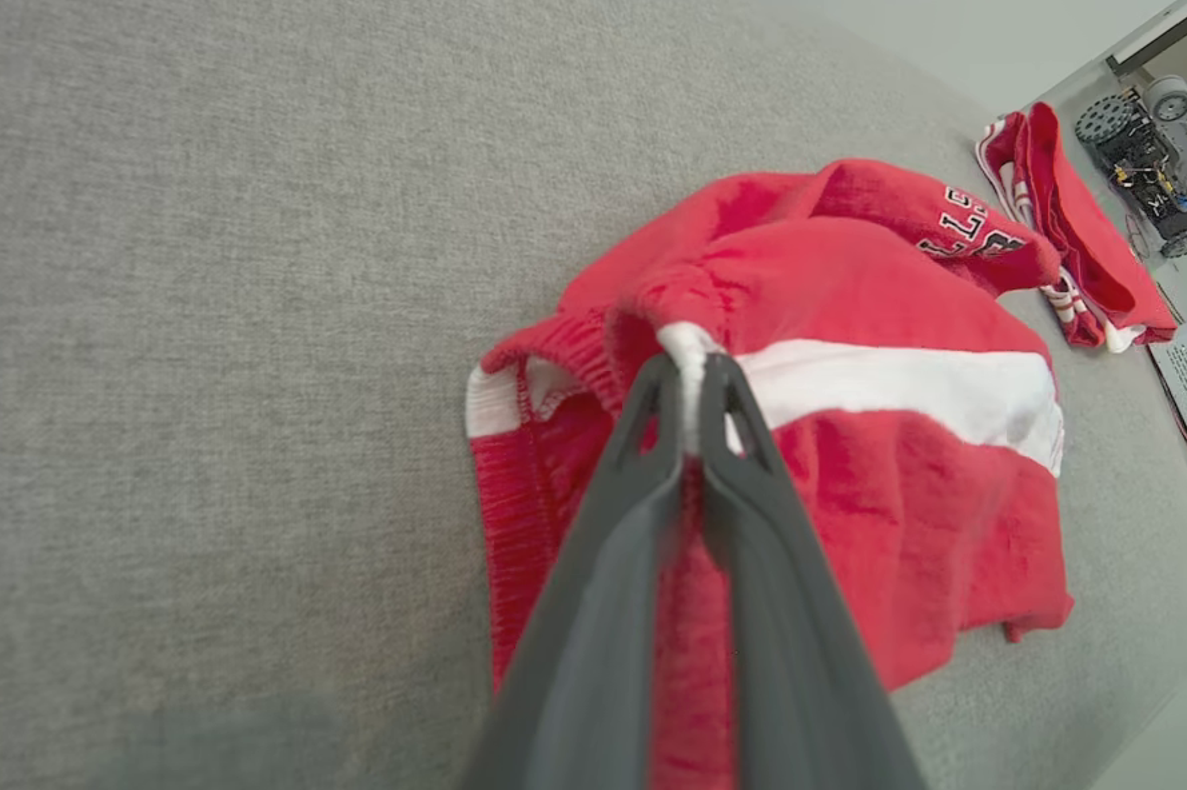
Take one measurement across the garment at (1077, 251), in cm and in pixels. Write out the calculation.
True size ≈ 18.9 cm
Opposite edges: (1001, 118), (1130, 344)
Size in the image = sqrt((1130 - 1001)^2 + (344 - 118)^2) = 260 px
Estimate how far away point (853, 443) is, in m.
0.158
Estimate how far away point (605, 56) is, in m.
0.258
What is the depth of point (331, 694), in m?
0.126
